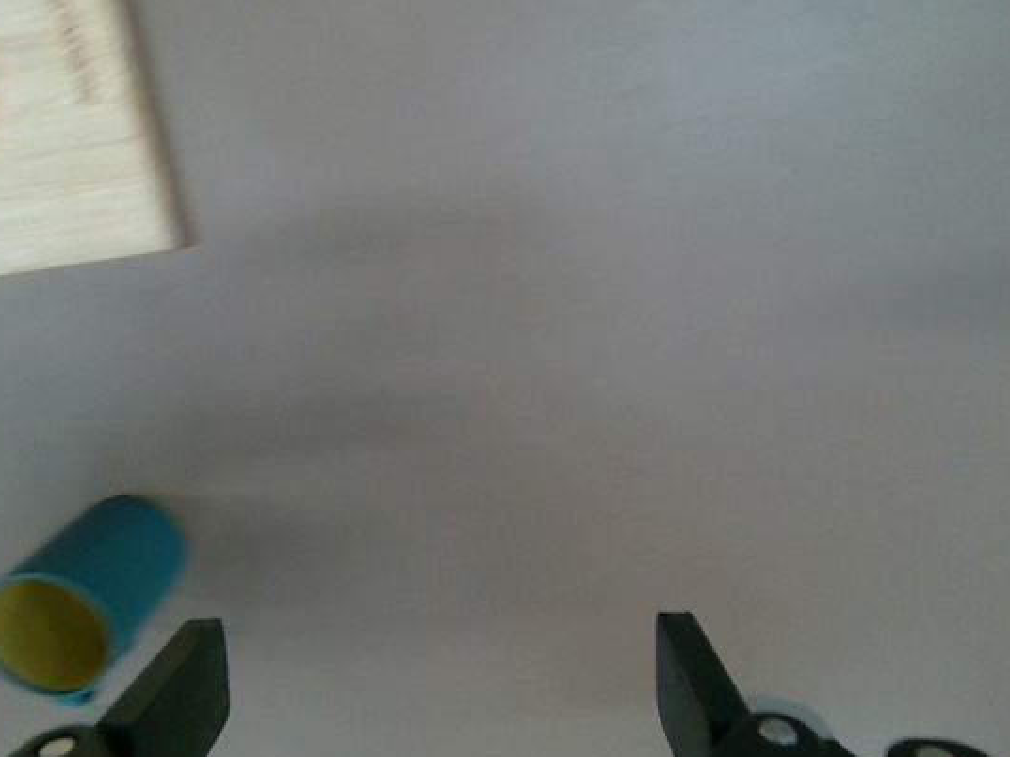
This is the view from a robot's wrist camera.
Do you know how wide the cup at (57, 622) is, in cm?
roughly 7.5 cm
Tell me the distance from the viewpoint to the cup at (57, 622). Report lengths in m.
I'd say 0.445 m.
